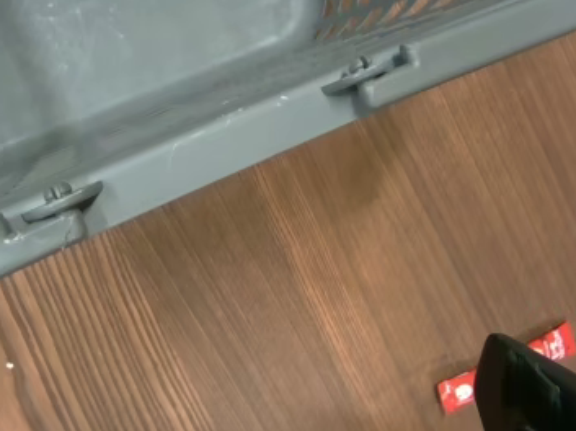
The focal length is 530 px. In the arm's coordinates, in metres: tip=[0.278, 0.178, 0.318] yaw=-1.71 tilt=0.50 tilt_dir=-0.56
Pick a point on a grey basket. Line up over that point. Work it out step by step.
Grey basket: at (61, 46)
Spot straight below the gripper: (120, 216)
Error right in the image ~ -0.044 m
Error up in the image ~ 0.127 m
Image right, in the arm's axes = (cos(yaw), sin(yaw)) = (cos(-1.71), sin(-1.71)) = (-0.139, -0.990)
Image up, in the arm's axes = (-sin(yaw), cos(yaw)) = (0.990, -0.139)
Move = error right * image right + error up * image up = -0.044 * (-0.139, -0.990) + 0.127 * (0.990, -0.139) = (0.132, 0.026) m
Target = tip + move = (0.278, 0.178) + (0.132, 0.026) = (0.410, 0.204) m
Length of the move = sqrt(0.132**2 + 0.026**2) = 0.135 m
Lined up before moving (within 0.02 m)? 0.135 >= 0.02, so no
